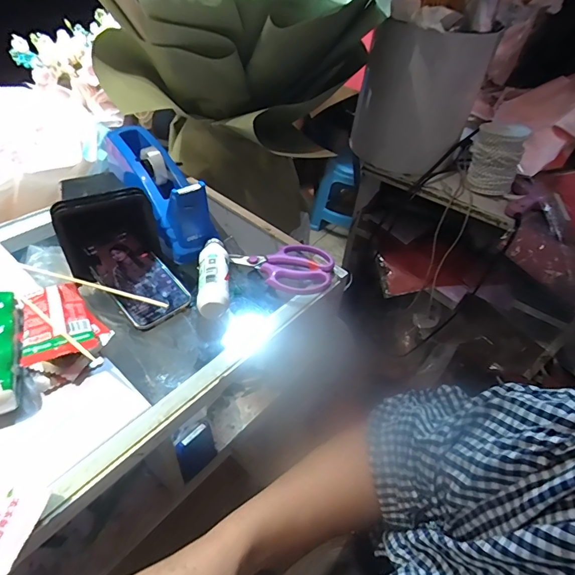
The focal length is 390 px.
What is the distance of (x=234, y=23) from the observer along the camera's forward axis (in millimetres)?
518

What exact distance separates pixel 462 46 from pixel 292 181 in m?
0.40

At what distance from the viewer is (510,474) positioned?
22.6 centimetres

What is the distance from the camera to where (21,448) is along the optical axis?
0.34 m

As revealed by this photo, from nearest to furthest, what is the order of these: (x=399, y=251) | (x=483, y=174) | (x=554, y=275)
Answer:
(x=554, y=275) < (x=483, y=174) < (x=399, y=251)

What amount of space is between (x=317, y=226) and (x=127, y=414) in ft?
5.22

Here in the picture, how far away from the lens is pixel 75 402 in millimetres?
381

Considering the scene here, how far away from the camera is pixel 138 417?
0.38m

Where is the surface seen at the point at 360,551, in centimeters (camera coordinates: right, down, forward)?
(8.5, 30.8, 46.1)

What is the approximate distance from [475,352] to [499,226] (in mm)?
362

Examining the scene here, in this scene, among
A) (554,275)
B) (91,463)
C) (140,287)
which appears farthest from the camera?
(554,275)

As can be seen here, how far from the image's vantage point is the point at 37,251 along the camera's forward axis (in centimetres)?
53.5

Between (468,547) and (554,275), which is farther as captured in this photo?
(554,275)

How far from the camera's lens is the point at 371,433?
357 millimetres

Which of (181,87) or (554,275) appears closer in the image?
(181,87)

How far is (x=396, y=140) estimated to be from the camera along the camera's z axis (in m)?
0.88

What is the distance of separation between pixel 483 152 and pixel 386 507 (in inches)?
26.87

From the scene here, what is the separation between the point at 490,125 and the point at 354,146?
1.051ft

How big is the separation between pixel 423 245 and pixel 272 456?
684 millimetres

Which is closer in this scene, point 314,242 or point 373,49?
point 373,49

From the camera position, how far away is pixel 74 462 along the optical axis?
33.9 centimetres

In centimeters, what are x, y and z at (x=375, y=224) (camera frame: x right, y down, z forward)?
(21.3, -15.3, 95.8)

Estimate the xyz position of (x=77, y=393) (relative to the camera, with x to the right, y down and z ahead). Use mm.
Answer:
(-207, 104, 389)
